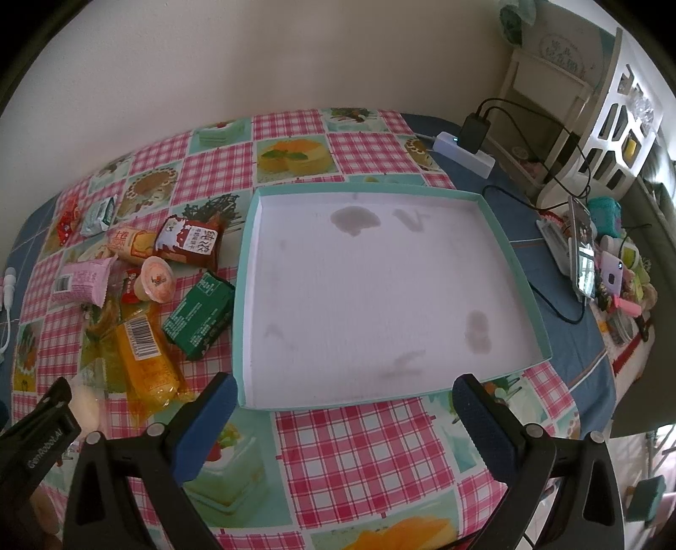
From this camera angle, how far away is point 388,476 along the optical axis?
15.7cm

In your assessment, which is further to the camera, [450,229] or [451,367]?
[450,229]

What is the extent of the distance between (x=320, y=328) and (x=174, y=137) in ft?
1.477

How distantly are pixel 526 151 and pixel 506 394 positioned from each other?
2.199ft

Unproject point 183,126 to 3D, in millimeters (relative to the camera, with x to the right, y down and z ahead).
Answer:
(-317, -342, 362)

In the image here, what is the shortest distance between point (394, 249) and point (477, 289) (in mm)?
100

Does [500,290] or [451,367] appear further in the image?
[500,290]

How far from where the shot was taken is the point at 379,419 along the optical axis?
18.8cm

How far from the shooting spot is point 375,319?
0.228 metres

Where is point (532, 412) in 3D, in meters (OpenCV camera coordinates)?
(0.183, 0.110, 0.183)

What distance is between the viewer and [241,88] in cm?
34.1

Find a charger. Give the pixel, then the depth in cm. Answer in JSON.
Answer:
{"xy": [474, 132], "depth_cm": 32.4}

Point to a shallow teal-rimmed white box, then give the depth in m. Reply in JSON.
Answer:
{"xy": [243, 296], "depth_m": 0.204}

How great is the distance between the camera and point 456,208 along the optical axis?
1.005ft

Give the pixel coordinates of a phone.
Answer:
[583,250]

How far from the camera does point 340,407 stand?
0.187 meters

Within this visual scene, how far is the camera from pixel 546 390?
197mm

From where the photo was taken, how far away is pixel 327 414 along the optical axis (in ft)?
0.620

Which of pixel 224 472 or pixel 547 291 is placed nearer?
pixel 224 472

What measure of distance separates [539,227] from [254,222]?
0.422 meters
